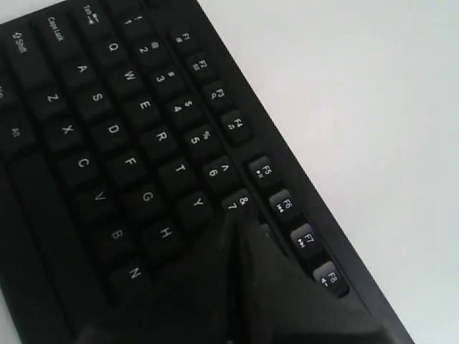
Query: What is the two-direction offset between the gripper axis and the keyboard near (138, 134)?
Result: Left by 45 millimetres, up by 24 millimetres.
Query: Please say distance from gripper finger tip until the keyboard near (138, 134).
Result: Around 83 millimetres.
